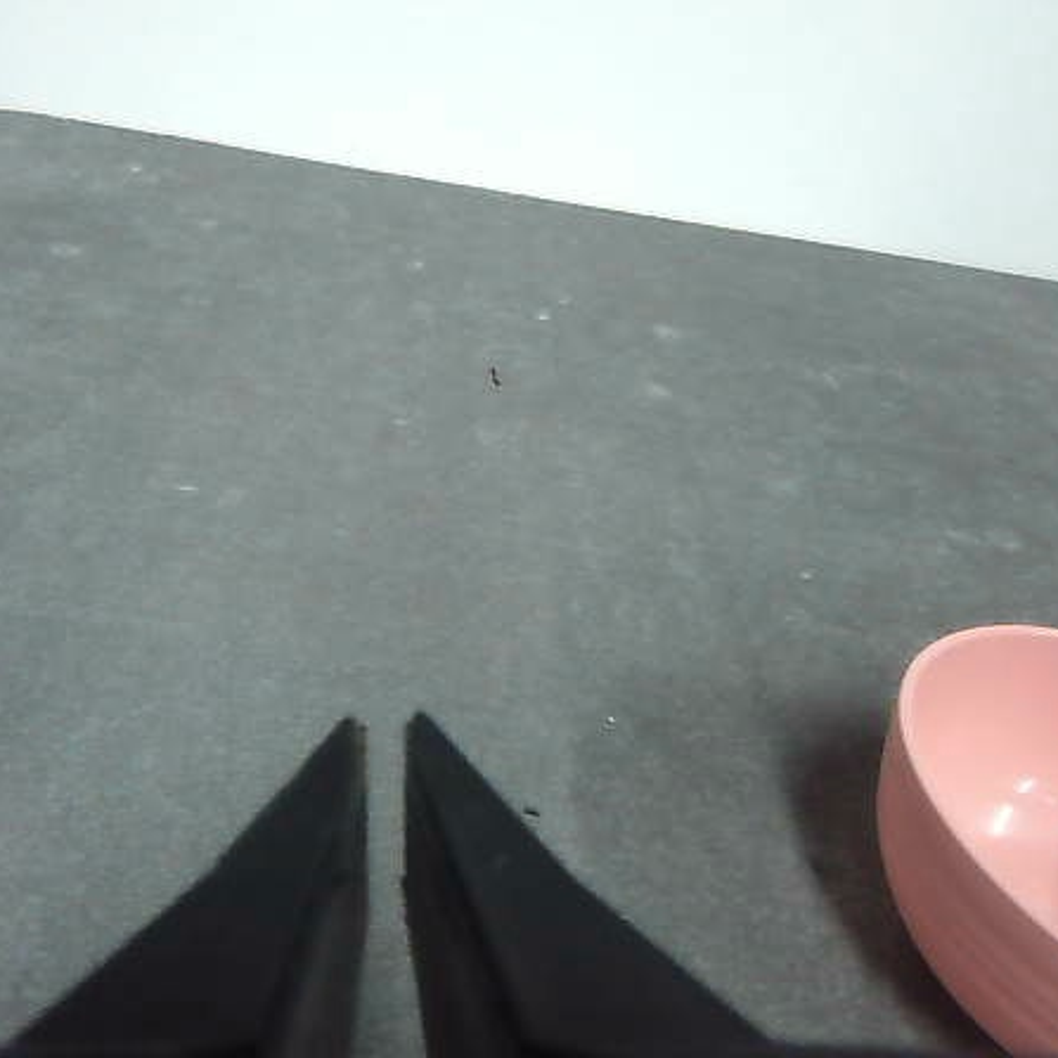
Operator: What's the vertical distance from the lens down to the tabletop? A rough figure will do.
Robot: approximately 0.21 m
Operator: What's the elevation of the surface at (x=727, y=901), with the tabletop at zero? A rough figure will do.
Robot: approximately 0.00 m
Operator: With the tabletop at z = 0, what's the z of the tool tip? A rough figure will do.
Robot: approximately 0.12 m
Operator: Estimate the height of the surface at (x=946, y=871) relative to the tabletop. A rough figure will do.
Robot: approximately 0.05 m
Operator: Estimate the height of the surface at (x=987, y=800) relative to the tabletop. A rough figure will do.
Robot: approximately 0.02 m
